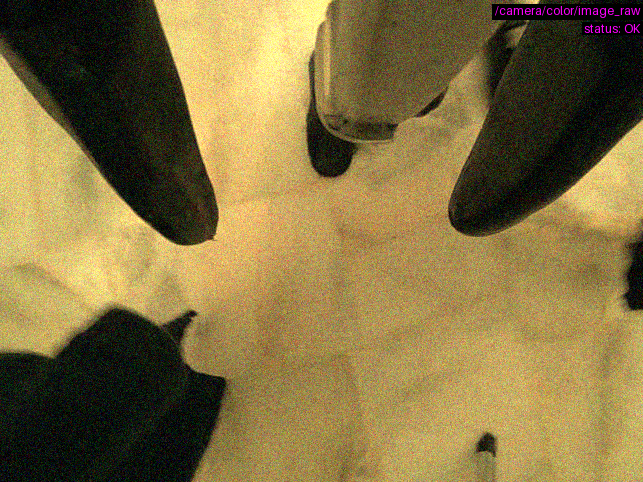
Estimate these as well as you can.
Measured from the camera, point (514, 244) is 0.66 meters away.
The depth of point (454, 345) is 0.65 meters.
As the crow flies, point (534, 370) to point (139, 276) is 0.65 meters.
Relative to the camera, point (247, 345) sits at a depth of 0.62 meters.
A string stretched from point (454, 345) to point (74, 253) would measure 0.60 meters.
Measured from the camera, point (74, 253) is 0.60 meters away.
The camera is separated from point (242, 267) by 0.62 meters.
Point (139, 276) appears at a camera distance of 0.61 meters.
